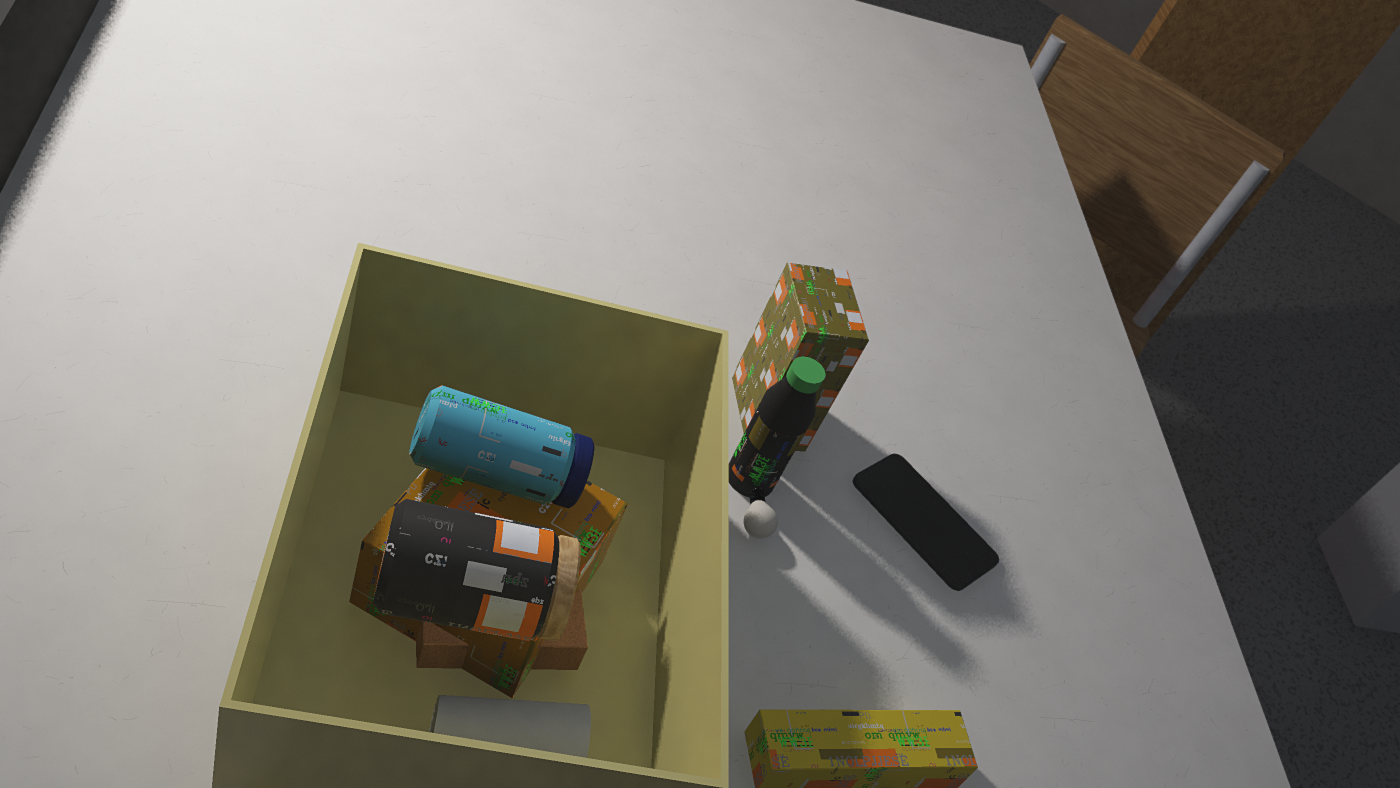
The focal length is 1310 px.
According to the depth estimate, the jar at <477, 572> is 33.7 in from the camera.
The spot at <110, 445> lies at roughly 40.1 in from the camera.
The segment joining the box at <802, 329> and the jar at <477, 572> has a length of 15.5 in.
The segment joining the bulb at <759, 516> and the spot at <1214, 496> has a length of 77.0 in.
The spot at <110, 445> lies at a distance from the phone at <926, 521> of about 27.8 in.
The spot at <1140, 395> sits 57.6 in from the camera.
